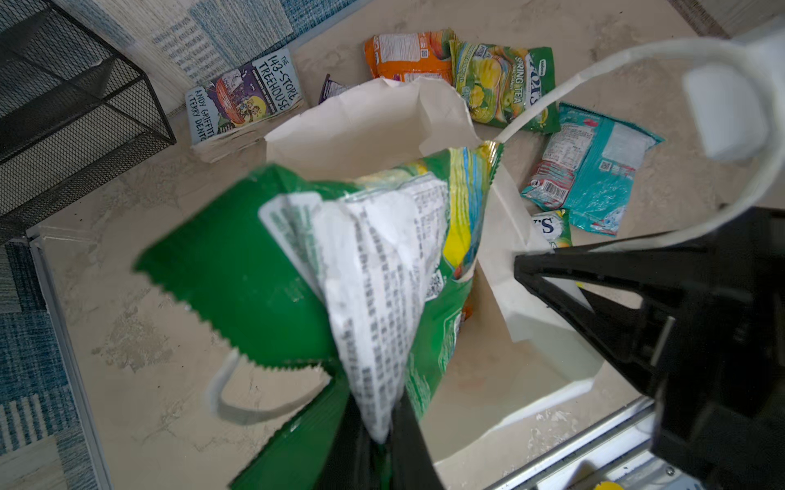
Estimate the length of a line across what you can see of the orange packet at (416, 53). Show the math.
Physical span ≈ 13.9 cm
Edges: (364, 50), (450, 56)
Span in pixels = √((450 - 364)² + (56 - 50)²) = 86 px
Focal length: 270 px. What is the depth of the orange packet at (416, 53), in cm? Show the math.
Depth = focal length × physical span / span in pixels = 270 × 13.9 / 86 = 43.6 cm
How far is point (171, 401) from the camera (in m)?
0.427
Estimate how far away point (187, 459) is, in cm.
41.2
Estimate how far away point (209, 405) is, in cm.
42.0
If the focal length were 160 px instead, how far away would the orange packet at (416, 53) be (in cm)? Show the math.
Depth = focal length × physical span / span in pixels = 160 × 13.9 / 86 = 25.9 cm
